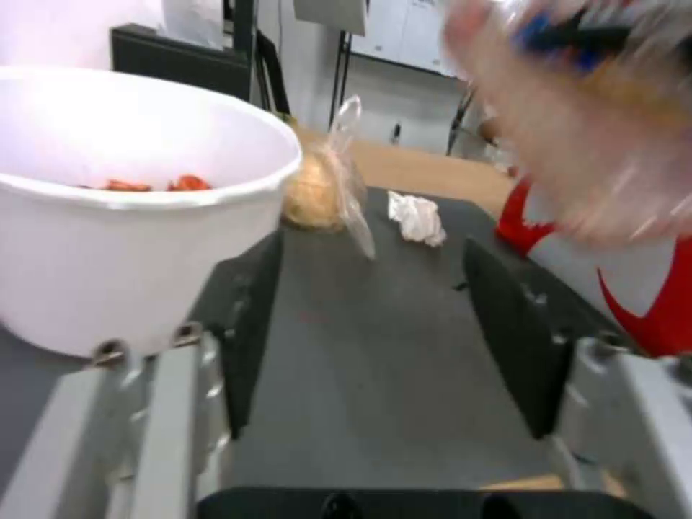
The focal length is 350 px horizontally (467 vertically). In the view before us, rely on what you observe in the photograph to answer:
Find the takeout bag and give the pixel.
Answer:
(649, 303)

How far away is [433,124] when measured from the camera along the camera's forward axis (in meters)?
3.346

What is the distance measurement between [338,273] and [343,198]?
0.241 ft

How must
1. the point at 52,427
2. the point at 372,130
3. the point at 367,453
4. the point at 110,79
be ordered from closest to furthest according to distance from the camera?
the point at 52,427
the point at 367,453
the point at 110,79
the point at 372,130

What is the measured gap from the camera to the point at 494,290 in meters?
0.106

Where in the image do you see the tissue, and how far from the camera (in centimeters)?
[417,218], 42.2 centimeters

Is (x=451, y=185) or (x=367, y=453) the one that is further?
(x=451, y=185)

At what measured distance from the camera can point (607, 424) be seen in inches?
2.77

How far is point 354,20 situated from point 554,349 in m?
1.816

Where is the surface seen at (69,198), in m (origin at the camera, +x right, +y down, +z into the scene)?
(-0.117, -0.020, 0.147)

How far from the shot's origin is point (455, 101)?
10.821ft

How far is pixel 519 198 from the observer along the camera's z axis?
1.559 feet

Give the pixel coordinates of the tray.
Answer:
(577, 122)

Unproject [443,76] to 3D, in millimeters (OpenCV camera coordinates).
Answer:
(875, -1237, 3127)

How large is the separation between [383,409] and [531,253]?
330mm

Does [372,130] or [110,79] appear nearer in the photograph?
[110,79]

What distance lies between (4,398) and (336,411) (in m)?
0.177

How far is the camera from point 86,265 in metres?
0.168

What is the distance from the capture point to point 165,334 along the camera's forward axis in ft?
0.677

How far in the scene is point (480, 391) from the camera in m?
0.265
